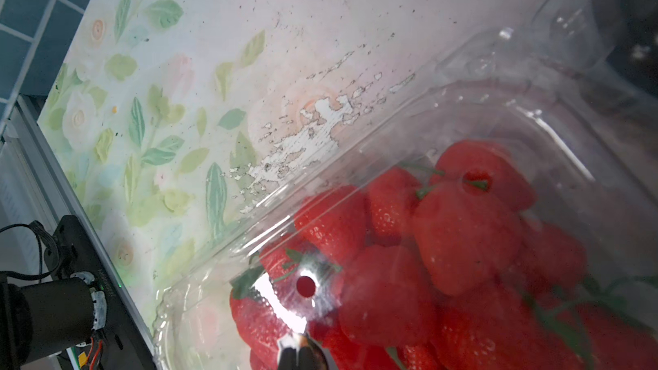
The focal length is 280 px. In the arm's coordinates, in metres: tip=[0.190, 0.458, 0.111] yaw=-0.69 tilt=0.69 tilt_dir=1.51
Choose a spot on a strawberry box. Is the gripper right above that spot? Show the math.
Strawberry box: pixel (447, 244)
Spot straight below the gripper: (328, 323)
Error right in the picture ~ 0.050 m
Error up in the picture ~ 0.037 m
Picture right, in the arm's axes = (cos(yaw), sin(yaw)) = (cos(-0.69), sin(-0.69)) = (0.771, -0.637)
Picture up, in the arm's axes = (-sin(yaw), cos(yaw)) = (0.637, 0.771)
Move = error right * picture right + error up * picture up = 0.050 * (0.771, -0.637) + 0.037 * (0.637, 0.771) = (0.062, -0.003) m
New position = tip + move = (0.190, 0.458) + (0.062, -0.003) = (0.252, 0.455) m
Length of the move = sqrt(0.062**2 + (-0.003)**2) = 0.062 m
Lined up (within 0.02 m)? 0.062 >= 0.02, so no
